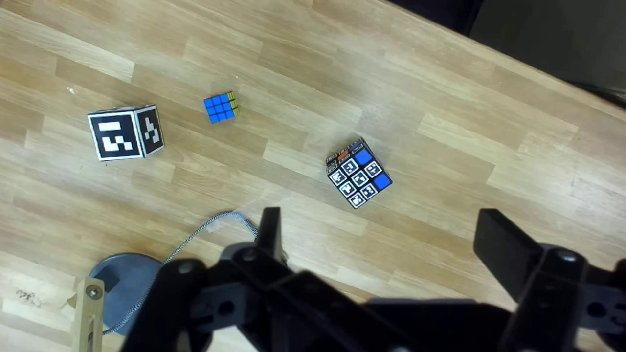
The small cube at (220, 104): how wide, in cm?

Around 3.6cm.

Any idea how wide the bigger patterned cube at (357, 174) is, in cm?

Around 5.5cm.

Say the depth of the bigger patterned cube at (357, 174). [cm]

Around 40.9cm.

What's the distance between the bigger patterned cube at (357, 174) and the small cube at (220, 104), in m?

Around 0.177m.

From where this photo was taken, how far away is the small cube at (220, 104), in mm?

Around 415mm.

